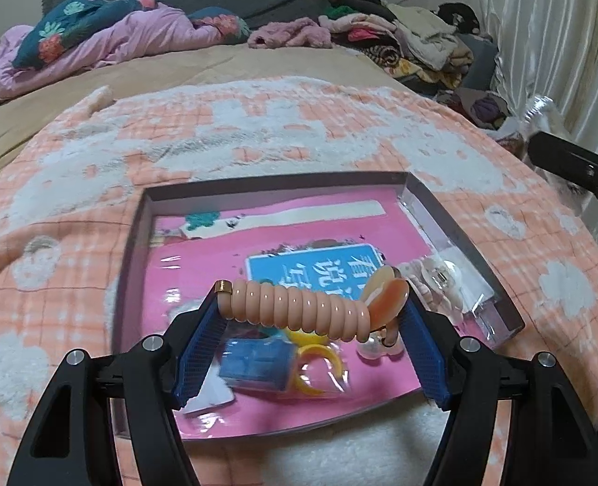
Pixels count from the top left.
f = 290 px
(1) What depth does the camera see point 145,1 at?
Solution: 101.3 centimeters
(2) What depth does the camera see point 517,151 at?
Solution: 123.2 centimeters
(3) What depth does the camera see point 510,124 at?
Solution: 113.4 centimeters
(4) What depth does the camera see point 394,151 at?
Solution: 44.2 centimeters
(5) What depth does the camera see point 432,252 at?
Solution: 28.6 centimeters
